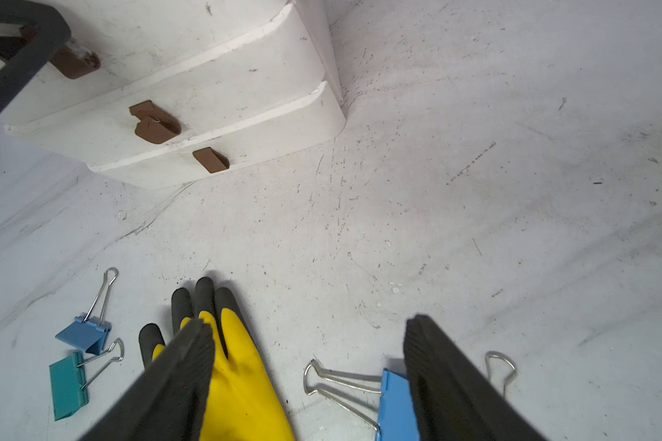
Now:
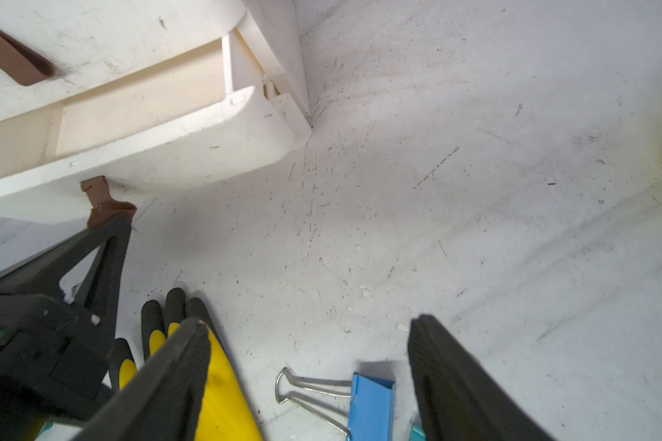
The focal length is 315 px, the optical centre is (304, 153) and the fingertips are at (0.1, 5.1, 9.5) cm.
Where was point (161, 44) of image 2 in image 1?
[206, 32]
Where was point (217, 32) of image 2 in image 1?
[262, 18]
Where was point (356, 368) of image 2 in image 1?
[385, 364]
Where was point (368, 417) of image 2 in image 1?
[398, 414]
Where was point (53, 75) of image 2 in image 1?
[98, 67]
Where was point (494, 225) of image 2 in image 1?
[533, 225]
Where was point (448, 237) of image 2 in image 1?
[483, 235]
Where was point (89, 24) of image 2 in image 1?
[137, 12]
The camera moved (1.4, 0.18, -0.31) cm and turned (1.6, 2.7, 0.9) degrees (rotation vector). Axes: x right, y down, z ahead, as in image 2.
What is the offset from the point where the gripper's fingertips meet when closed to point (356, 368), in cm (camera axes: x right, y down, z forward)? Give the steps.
Same point in image 1: (385, 364)
Lens distortion: small
Without the rotation = (385, 364) rotated by (-1.6, -2.7, -0.9) degrees = (374, 373)
Disparity in x = 374 - 356 = 18 px
Pixels from centre = 374 - 304 = 70 px
Depth = (focal length · move right - pixels from centre · move ahead) / disparity = (315 · 1.4 - 70 · (-0.31)) / 18 = (441 - (-21.7)) / 18 = 462.7 / 18 = 25.7 cm
Right of the camera ≈ 4.3 cm
Down from the camera ≈ 16.4 cm
From the fingertips = (right, down, depth) - fingertips = (4.3, 16.4, 25.7) - (0.1, 5.1, 9.5) = (4.2, 11.3, 16.2) cm
Is that point where the fingertips would close? no
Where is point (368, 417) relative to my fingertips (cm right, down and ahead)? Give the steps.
Same point in image 1: (398, 414)
Lens distortion: small
Without the rotation = (398, 414) rotated by (-1.6, -2.7, -0.9) degrees = (388, 424)
Disparity in x = 388 - 368 = 20 px
Pixels from centre = 388 - 304 = 84 px
Depth = (focal length · move right - pixels from centre · move ahead) / disparity = (315 · 1.4 - 84 · (-0.31)) / 20 = (441 - (-26.04)) / 20 = 467.04 / 20 = 23.4 cm
Right of the camera ≈ 4.8 cm
Down from the camera ≈ 18.3 cm
From the fingertips = (right, down, depth) - fingertips = (4.8, 18.3, 23.4) - (0.1, 5.1, 9.5) = (4.7, 13.2, 13.9) cm
Is that point where the fingertips would close? no
